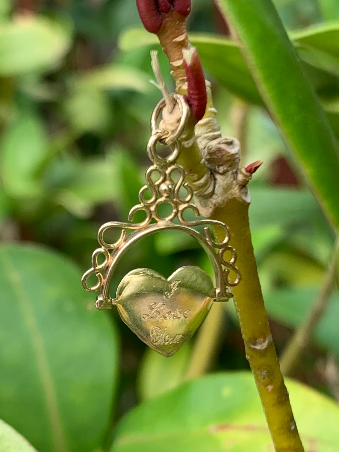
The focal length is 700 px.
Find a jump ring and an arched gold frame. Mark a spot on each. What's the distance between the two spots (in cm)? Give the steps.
Jump ring: pixel (153, 149), depth ≈ 8.5 cm
Arched gold frame: pixel (150, 208), depth ≈ 8.6 cm
Difference across the image ≈ 0.7 cm
Depth difference = 8.6 - 8.5 = 0.1 cm
Distance = √(difference across the image² + depth difference²) = √(0.7² + 0.1²) = 0.7 cm
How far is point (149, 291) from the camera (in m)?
0.089
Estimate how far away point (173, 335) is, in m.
0.090
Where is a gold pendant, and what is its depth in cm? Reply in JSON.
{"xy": [146, 286], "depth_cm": 8.9}
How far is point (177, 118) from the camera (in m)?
0.078
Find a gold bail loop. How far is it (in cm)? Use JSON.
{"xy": [182, 121], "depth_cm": 7.6}
